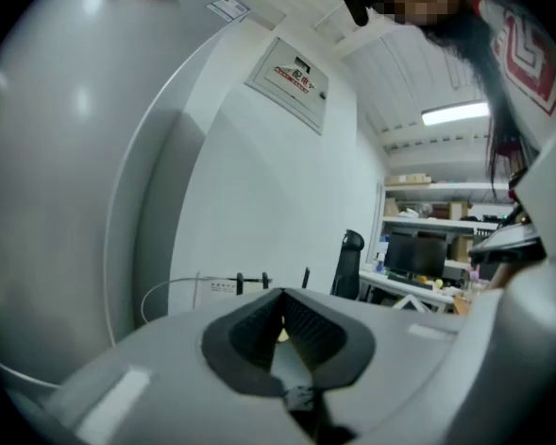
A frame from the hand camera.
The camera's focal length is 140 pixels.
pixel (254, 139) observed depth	47.7cm
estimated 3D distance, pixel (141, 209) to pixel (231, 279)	44.8cm
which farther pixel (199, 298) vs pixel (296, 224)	pixel (296, 224)
